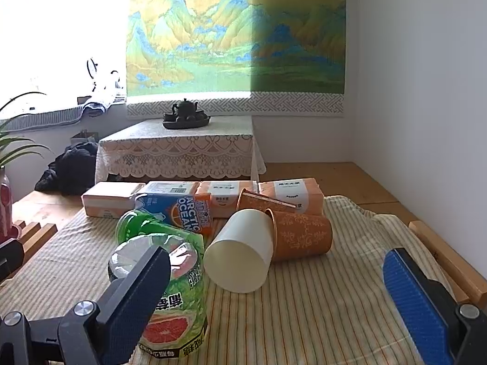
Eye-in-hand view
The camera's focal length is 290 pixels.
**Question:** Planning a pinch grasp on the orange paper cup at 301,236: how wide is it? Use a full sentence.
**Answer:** The true width of the orange paper cup at 301,236 is 2.3 inches.

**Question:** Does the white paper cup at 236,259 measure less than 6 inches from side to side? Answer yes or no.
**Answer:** Yes

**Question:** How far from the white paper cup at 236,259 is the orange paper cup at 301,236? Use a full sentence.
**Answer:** The estimated distance from the white paper cup at 236,259 to the orange paper cup at 301,236 is 3.8 inches.

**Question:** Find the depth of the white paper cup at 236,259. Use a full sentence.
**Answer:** Measured from the camera, the white paper cup at 236,259 is 11.8 inches away.

